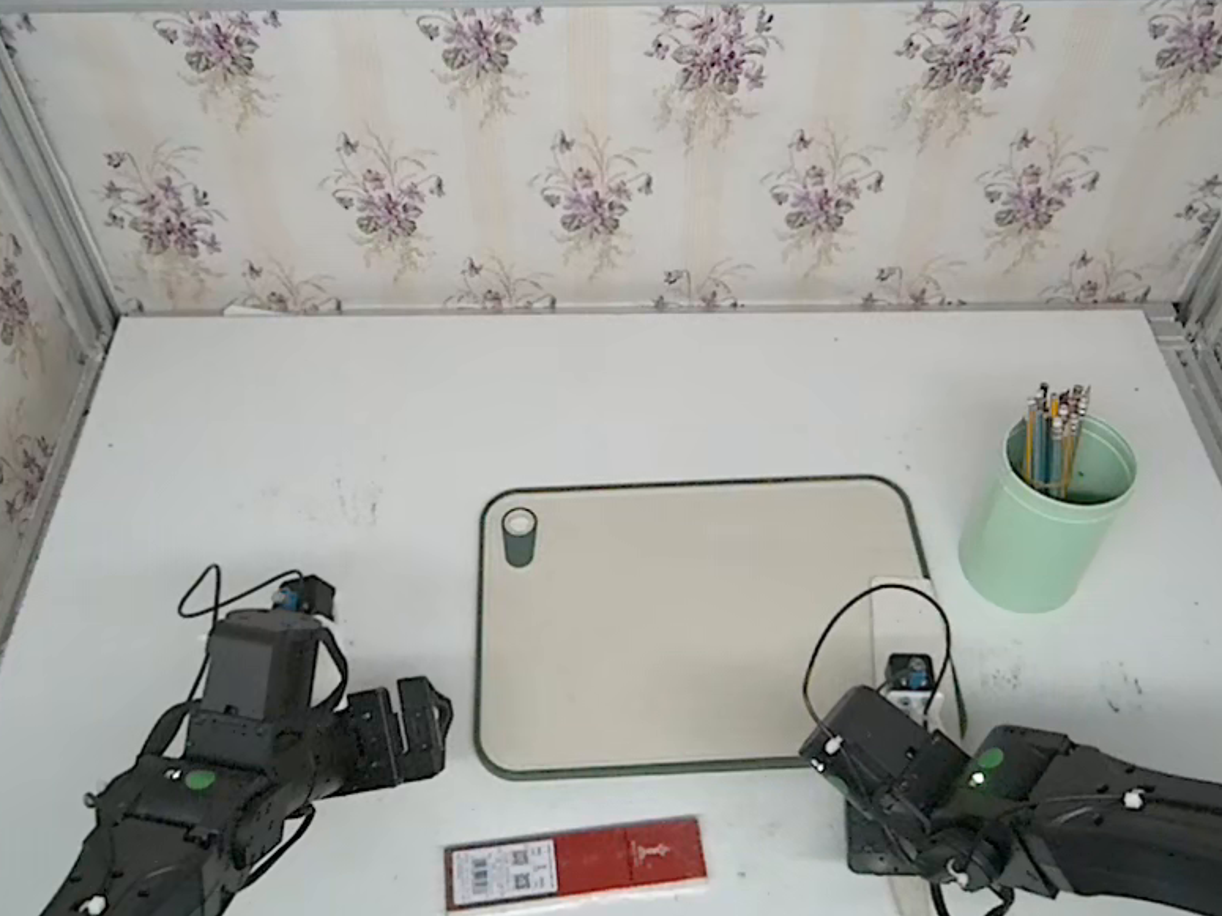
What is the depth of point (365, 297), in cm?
124.9
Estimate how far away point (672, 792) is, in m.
0.898
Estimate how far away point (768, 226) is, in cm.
119.8
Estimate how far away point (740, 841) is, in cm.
87.6
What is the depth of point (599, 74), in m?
1.068
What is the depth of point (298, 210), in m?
1.186
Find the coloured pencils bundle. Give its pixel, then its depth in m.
(1054, 417), 0.907 m
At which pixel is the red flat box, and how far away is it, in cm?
(604, 864), 84.8 cm
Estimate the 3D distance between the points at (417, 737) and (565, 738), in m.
0.180
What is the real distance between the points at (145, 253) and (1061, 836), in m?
1.033
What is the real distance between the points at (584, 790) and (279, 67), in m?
0.698
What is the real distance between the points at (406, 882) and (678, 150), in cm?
70.6
